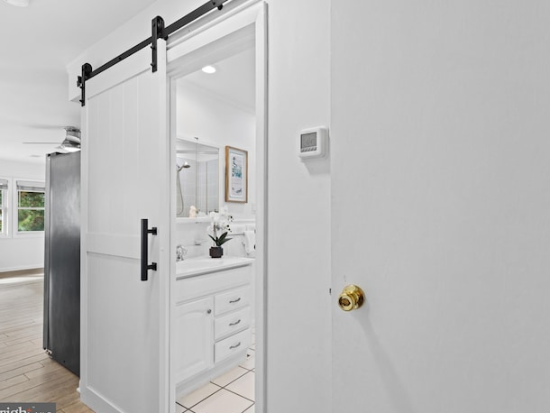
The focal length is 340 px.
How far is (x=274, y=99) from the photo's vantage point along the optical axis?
1.22 meters

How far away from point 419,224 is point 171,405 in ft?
5.15

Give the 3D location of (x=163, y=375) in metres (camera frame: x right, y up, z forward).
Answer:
(-0.54, -0.82, 1.62)

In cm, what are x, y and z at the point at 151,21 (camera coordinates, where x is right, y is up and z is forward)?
(-65, 97, 177)

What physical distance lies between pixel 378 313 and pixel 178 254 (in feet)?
7.15

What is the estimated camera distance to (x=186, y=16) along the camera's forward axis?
1.51 metres

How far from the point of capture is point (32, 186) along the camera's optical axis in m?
7.73

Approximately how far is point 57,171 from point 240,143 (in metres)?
1.66

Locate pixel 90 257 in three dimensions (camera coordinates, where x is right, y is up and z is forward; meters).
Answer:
(-1.19, -0.33, 2.15)

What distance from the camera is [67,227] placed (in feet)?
8.85

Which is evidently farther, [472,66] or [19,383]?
[19,383]

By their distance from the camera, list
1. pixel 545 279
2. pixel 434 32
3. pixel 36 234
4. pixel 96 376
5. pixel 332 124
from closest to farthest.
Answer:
pixel 545 279, pixel 434 32, pixel 332 124, pixel 96 376, pixel 36 234

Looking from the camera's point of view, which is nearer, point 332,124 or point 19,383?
point 332,124

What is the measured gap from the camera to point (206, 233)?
303cm

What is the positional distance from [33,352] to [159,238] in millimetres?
2459

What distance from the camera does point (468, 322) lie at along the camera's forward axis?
0.70 m

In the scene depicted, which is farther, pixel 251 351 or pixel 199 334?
pixel 251 351

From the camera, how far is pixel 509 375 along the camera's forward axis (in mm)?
654

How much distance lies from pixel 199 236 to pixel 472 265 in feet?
8.31

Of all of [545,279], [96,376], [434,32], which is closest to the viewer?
[545,279]

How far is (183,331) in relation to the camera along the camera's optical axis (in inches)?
84.2

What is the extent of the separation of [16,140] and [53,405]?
4727mm

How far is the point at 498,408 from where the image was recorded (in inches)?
26.3
